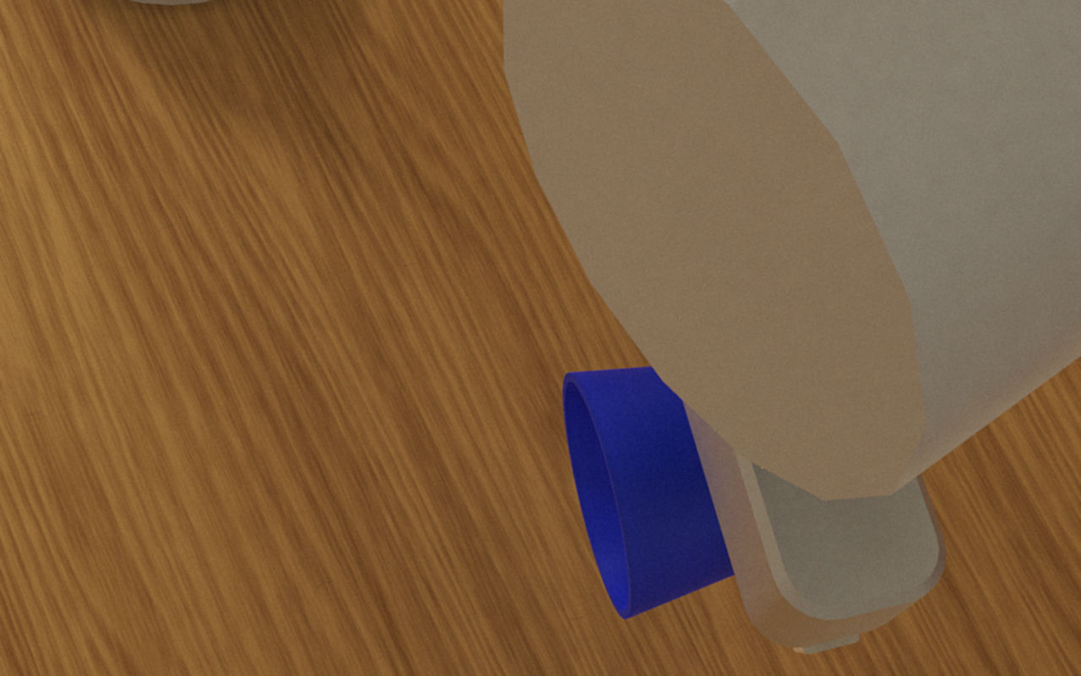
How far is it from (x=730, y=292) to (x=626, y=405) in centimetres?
22.5

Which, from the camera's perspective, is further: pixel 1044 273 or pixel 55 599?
pixel 55 599

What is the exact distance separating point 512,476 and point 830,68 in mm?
425

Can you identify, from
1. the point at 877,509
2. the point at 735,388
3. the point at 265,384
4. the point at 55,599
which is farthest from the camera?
the point at 265,384

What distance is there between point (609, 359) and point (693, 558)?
175 millimetres

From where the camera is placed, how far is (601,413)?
47.9 centimetres

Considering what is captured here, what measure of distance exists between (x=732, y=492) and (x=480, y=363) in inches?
9.53

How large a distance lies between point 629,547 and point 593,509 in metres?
0.076

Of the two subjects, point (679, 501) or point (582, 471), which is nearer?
point (679, 501)

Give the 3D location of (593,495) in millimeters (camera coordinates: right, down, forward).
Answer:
(19, 56, 546)

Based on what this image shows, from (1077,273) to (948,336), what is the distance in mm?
26

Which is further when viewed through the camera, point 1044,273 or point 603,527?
point 603,527

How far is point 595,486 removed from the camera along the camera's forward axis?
1.793 ft

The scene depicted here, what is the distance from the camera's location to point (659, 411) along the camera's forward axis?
1.582 ft

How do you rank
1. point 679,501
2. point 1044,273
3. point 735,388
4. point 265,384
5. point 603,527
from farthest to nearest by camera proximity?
1. point 265,384
2. point 603,527
3. point 679,501
4. point 735,388
5. point 1044,273

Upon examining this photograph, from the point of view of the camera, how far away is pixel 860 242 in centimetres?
21.5

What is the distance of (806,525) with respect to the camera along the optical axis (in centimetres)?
38.7

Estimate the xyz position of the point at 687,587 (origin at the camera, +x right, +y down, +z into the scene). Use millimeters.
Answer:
(47, 80, 492)

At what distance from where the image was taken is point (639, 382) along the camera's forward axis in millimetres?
493

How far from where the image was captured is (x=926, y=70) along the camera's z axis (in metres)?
0.212

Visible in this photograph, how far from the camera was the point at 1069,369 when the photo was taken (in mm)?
675

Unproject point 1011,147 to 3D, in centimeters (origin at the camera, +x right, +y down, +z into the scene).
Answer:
(6.6, -2.7, 21.7)

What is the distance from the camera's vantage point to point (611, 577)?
20.88 inches
